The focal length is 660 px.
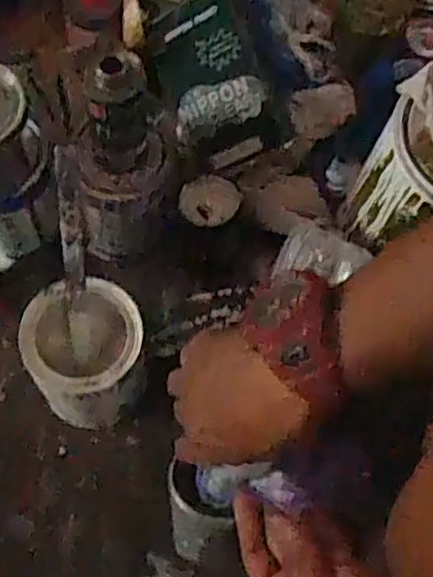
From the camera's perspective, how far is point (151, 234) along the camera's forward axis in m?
0.723

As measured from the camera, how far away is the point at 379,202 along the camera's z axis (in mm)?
629

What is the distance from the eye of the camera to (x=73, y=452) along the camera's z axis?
65.2 cm

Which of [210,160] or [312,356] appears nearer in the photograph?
[312,356]

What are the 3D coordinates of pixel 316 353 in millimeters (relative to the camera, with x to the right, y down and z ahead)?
(50, 33, 342)

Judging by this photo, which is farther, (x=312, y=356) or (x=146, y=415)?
(x=146, y=415)

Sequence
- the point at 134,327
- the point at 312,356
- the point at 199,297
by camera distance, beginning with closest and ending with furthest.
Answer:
the point at 312,356
the point at 134,327
the point at 199,297

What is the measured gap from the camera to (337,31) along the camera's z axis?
752 mm

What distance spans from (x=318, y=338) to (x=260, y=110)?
1.381ft

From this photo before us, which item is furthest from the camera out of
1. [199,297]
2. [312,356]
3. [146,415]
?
[199,297]

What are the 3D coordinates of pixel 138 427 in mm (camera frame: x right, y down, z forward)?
(-79, 140, 664)

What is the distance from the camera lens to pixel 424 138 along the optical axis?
579mm

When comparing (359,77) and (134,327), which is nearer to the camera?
(134,327)

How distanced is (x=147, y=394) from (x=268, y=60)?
0.373 m

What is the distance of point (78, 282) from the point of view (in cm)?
57.8

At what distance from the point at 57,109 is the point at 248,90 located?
0.680ft

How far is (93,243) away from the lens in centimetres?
71.6

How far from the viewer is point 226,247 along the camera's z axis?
733mm

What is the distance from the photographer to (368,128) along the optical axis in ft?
2.567

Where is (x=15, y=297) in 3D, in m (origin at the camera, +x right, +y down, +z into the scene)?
(-0.212, 0.010, 0.687)

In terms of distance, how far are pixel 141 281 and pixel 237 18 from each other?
0.288 m

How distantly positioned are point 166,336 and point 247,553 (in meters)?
0.307

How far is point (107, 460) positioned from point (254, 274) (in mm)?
256
